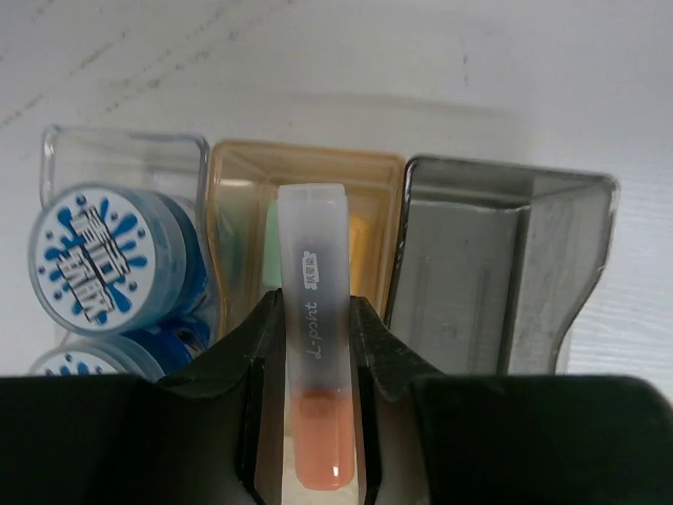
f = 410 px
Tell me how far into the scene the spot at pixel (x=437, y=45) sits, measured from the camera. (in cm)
Somewhere near 22 cm.
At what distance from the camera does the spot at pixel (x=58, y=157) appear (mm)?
245 mm from the camera.
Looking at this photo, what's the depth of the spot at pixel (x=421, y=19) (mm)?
The spot at pixel (x=421, y=19) sits about 216 mm away.
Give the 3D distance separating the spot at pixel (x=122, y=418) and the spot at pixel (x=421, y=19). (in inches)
Around 9 in, point to point.
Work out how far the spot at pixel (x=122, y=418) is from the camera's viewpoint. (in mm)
Around 38 mm.
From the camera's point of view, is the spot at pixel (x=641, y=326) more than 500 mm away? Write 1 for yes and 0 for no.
0
